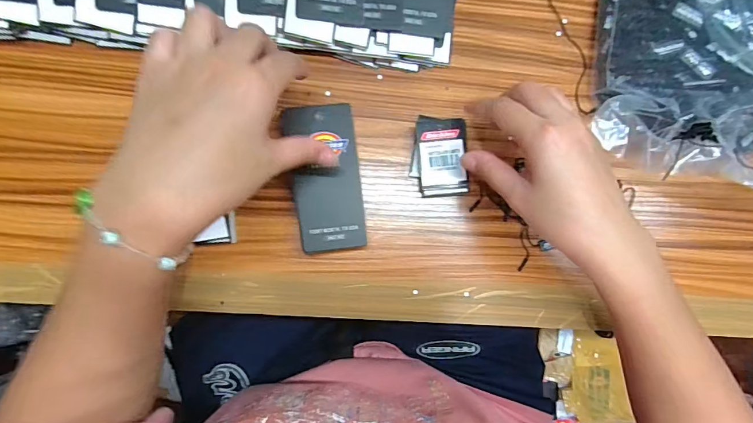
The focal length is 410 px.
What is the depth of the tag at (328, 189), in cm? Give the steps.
Endpoints: (311, 105), (330, 253)
True size ~ 11.3 cm
Size in the image = sqrt((330 - 311)**2 + (253 - 105)**2) = 149 px
Depth = focal length * true size / size in the image = 410 * 11.3 / 149 = 31.1 cm
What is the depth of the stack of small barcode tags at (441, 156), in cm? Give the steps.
Endpoints: (438, 118), (442, 196)
True size ~ 6.3 cm
Size in the image = sqrt((442 - 438)**2 + (196 - 118)**2) = 78 px
Depth = focal length * true size / size in the image = 410 * 6.3 / 78 = 33.1 cm
